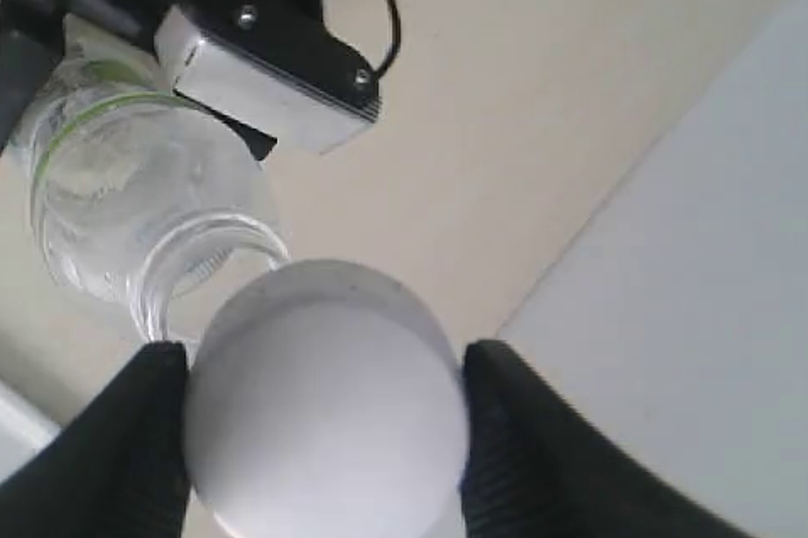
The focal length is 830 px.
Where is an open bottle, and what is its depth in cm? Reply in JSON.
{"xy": [144, 195], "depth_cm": 22.3}
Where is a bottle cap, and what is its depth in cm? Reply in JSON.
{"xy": [323, 413], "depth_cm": 9.8}
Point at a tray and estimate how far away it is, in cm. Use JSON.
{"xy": [724, 307], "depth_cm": 51.1}
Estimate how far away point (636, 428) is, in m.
0.493
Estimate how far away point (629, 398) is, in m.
0.508
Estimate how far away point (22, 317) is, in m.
0.405
